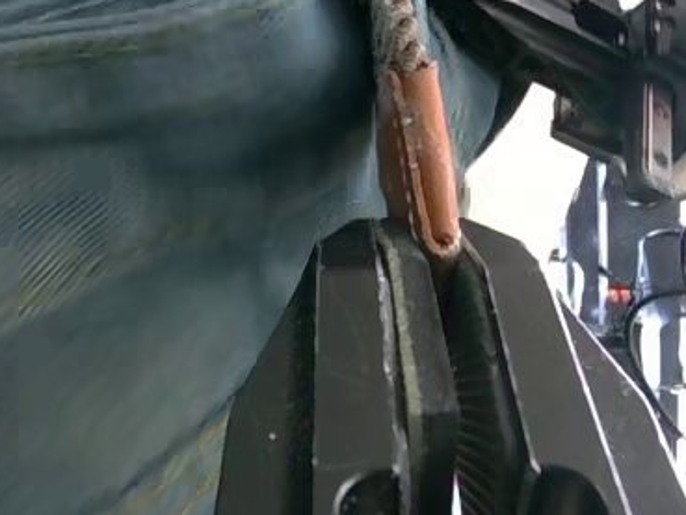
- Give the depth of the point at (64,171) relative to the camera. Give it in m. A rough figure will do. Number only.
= 0.10
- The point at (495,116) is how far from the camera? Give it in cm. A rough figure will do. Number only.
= 24
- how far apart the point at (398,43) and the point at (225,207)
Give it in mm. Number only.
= 44
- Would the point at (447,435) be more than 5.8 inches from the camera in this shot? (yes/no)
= No.
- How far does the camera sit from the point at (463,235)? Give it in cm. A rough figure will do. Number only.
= 8
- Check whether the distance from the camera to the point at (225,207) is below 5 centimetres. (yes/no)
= No.
